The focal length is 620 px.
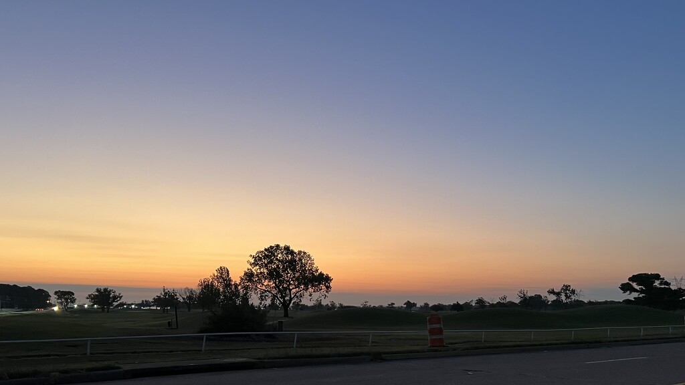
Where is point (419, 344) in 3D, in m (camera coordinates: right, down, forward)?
(4.43, 8.80, 35.78)

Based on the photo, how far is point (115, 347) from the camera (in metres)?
32.4

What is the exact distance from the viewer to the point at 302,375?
1606 cm

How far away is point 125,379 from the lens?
15211mm

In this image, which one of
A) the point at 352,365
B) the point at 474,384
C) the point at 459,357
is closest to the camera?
the point at 474,384

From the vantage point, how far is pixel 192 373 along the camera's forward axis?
53.6 ft

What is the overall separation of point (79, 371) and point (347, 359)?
825cm

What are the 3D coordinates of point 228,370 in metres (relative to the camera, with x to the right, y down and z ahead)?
(-3.17, 4.95, 17.19)

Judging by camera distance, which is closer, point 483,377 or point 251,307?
point 483,377

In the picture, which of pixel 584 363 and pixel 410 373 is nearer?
pixel 410 373

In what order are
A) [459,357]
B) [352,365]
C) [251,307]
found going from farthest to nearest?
[251,307] > [459,357] > [352,365]

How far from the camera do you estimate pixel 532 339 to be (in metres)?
33.8

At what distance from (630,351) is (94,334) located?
36.4 meters

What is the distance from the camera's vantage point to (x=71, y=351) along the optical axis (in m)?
30.0

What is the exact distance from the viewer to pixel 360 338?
162 ft

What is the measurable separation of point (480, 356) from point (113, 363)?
12.8 metres

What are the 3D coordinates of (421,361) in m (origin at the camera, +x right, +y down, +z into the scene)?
(2.62, 5.58, 20.45)

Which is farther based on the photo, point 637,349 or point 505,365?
point 637,349

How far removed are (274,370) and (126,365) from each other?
4.05m

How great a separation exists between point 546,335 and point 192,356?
4122 cm

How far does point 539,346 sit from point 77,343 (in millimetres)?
25775

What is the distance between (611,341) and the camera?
30875mm

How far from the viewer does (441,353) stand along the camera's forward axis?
22.5 meters
